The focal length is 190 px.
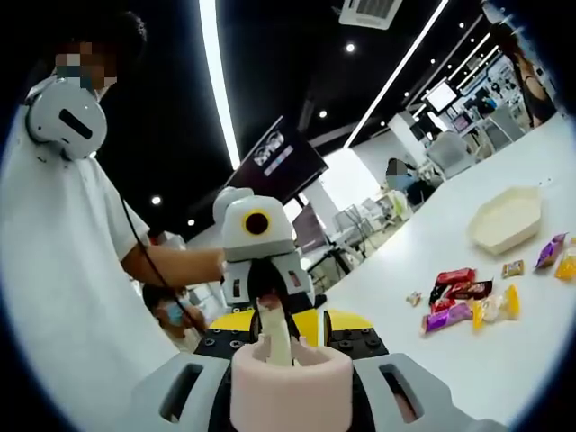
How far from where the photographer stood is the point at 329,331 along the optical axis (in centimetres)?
8.3

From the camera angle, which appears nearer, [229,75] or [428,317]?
[428,317]

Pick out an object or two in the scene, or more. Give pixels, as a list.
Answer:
- thick pink block [289,391]
- white shirt [54,271]
- cream hexagonal container [509,220]

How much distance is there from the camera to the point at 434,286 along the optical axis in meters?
0.259

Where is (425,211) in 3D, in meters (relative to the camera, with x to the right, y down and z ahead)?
(0.620, -0.055, 0.724)

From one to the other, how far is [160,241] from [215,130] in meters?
2.288

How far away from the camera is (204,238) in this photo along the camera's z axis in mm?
4541

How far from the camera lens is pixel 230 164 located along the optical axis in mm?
3445

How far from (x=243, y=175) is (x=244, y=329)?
41.51 inches

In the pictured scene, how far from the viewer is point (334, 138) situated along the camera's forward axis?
4685 mm

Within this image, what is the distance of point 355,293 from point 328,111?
4.098 meters

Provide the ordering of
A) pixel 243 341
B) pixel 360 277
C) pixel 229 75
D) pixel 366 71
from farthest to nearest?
pixel 366 71 → pixel 229 75 → pixel 360 277 → pixel 243 341

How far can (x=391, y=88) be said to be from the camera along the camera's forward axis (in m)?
3.547

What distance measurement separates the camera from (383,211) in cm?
417.3

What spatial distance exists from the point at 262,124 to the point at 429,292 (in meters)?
3.413

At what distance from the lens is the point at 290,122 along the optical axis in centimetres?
83.0

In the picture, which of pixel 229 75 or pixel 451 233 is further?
pixel 229 75

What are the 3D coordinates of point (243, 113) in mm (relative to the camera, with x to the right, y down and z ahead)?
(-748, -1706, 2559)
